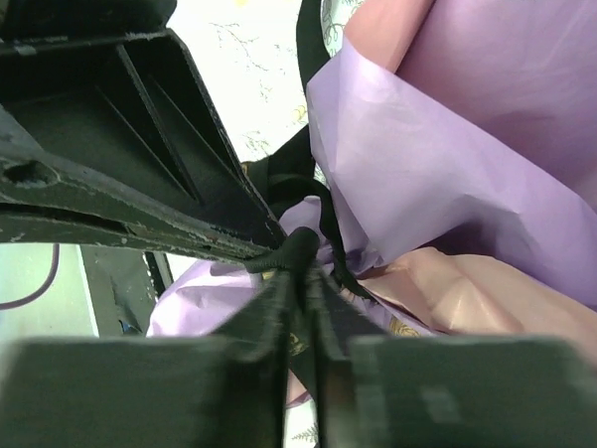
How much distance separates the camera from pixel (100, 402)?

About 3.1 cm from the camera.

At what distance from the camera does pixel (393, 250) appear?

The camera is 11.9 cm from pixel (393, 250).

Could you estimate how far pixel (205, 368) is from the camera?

Roughly 3.2 cm from the viewpoint.

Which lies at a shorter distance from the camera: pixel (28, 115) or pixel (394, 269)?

Pixel (28, 115).

